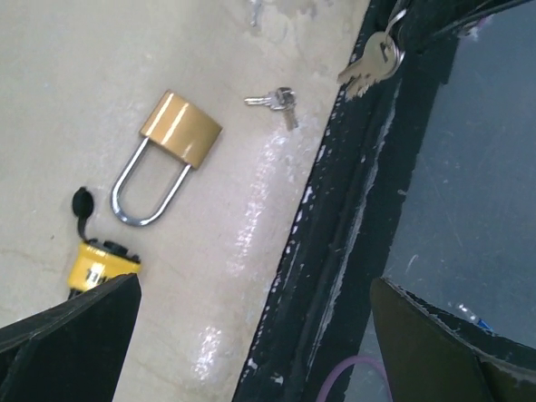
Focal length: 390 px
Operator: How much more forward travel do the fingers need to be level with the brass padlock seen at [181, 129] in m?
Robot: 0.196 meters
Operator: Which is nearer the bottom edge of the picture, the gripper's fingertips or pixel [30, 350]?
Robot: pixel [30, 350]
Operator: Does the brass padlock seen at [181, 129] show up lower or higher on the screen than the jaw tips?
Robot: higher
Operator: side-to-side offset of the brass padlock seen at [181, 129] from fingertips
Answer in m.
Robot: left 0.070 meters
